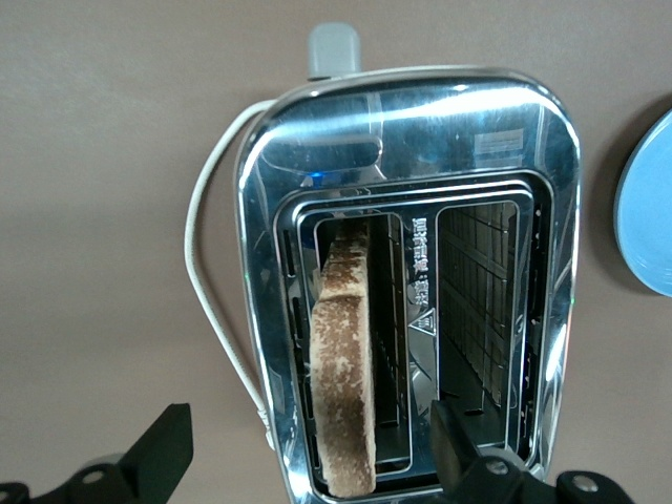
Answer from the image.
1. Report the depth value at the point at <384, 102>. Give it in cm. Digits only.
15.8
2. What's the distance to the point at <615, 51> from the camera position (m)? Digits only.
0.336
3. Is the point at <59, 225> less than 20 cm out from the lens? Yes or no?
no
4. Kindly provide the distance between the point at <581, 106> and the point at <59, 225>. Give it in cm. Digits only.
45.3
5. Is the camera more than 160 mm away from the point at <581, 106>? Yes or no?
yes
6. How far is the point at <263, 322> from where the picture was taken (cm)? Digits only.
18.0
